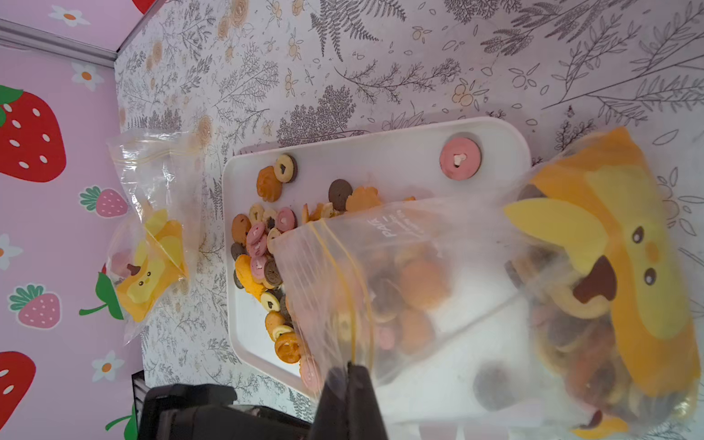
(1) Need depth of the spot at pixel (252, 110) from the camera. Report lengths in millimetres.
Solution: It's about 404 millimetres away.
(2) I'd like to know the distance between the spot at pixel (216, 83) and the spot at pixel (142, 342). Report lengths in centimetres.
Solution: 59.9 centimetres
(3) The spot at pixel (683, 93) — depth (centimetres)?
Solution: It's 17.5 centimetres away.
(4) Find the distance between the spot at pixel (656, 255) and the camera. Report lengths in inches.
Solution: The depth is 5.8 inches.
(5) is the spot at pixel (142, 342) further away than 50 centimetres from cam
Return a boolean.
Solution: true
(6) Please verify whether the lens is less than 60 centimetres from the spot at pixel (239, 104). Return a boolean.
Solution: true
